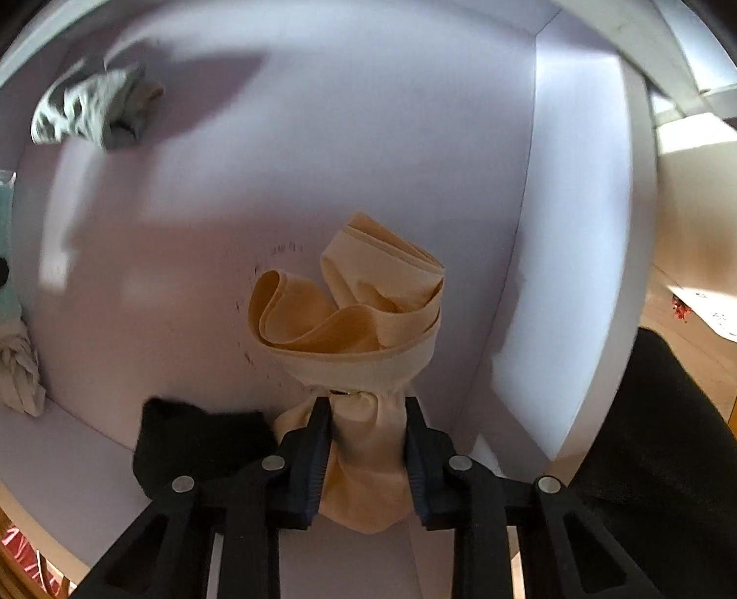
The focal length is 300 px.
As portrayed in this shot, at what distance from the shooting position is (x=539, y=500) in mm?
55

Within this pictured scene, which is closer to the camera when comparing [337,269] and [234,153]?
[337,269]

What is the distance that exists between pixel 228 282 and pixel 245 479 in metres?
0.109

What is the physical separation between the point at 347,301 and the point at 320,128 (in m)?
0.100

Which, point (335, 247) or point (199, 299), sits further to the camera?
point (199, 299)

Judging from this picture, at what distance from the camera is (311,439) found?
0.278ft

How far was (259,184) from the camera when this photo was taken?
0.141 metres

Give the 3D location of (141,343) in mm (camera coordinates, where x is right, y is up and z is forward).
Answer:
(-144, -25, 148)

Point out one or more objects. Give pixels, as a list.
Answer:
- white side wall (582, 229)
- grey-green cloth (93, 112)
- black cloth (201, 444)

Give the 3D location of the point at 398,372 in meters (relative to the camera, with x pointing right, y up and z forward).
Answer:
(0.010, -0.024, 0.095)

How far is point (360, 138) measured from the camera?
0.141m

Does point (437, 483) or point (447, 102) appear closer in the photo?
point (437, 483)

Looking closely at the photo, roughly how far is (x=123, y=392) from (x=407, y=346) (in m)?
0.201

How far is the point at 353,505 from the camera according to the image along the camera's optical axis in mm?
96

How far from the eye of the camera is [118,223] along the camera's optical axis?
138 mm

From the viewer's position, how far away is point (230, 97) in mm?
132

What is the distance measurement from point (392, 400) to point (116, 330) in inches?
7.21

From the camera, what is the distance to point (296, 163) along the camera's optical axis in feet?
0.462
